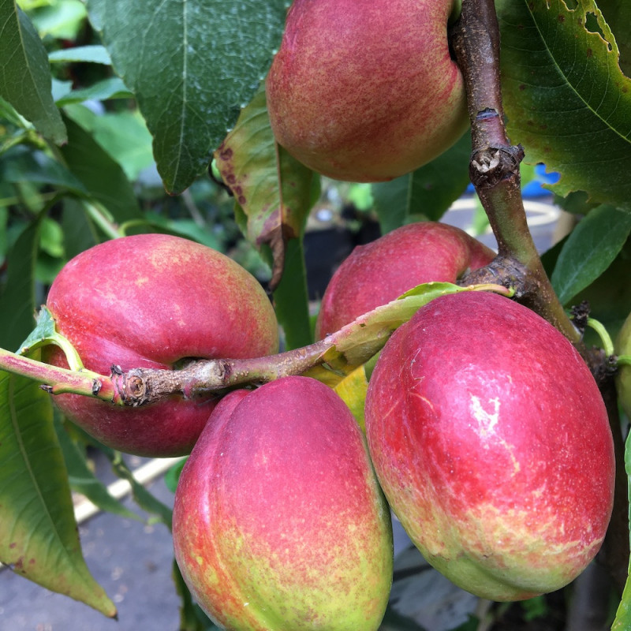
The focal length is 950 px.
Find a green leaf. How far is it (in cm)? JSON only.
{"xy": [265, 182], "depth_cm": 28.6}
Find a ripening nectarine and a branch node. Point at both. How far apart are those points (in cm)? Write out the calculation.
Ripening nectarine: pixel (491, 446), depth ≈ 19.8 cm
Branch node: pixel (494, 165), depth ≈ 22.4 cm
Difference in the image plane ≈ 6.3 cm
Depth difference = 22.4 − 19.8 = 2.6 cm
Total distance = √(difference in the image plane² + depth difference²) = √(6.3² + 2.6²) = 6.8 cm
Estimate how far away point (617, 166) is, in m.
0.25
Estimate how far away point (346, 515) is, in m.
0.21
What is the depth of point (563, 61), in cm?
23.5
